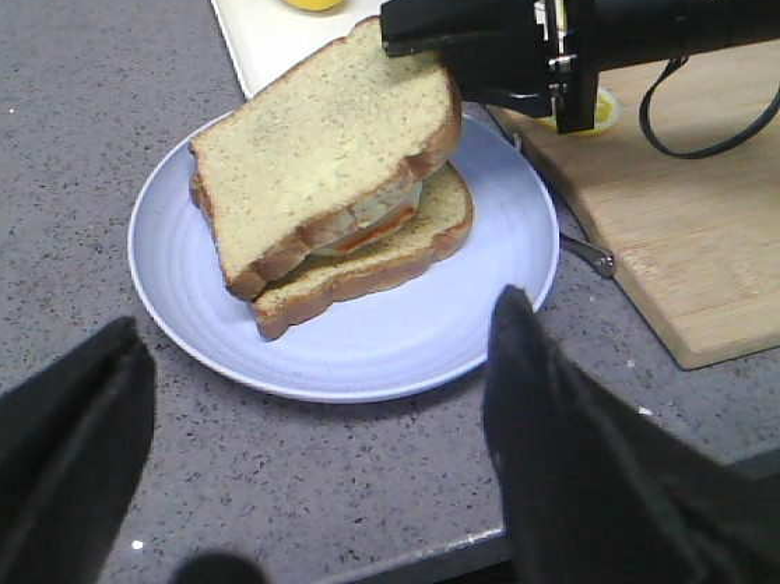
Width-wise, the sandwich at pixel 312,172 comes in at 137 mm.
